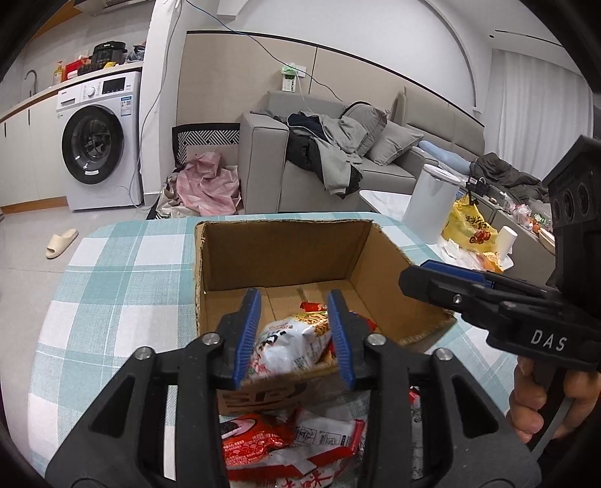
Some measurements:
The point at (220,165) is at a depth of 2192 mm.
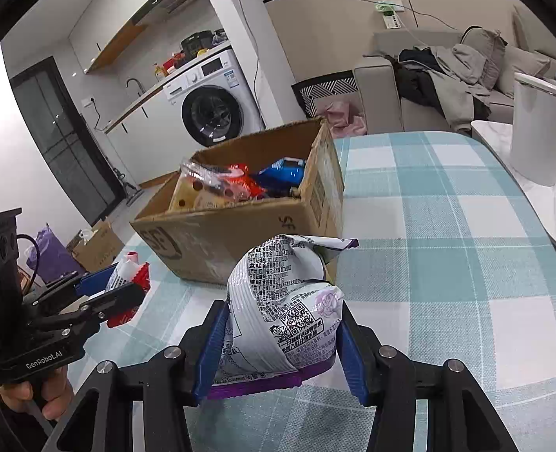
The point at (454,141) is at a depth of 358 mm.
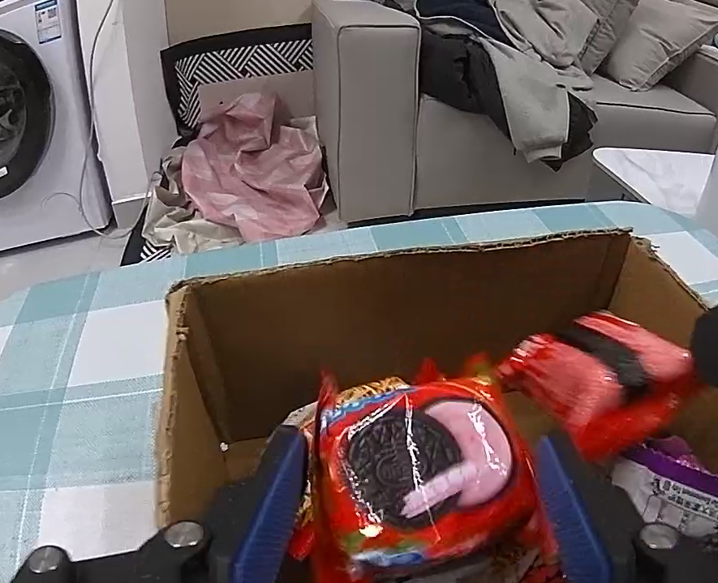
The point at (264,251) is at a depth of 478 mm.
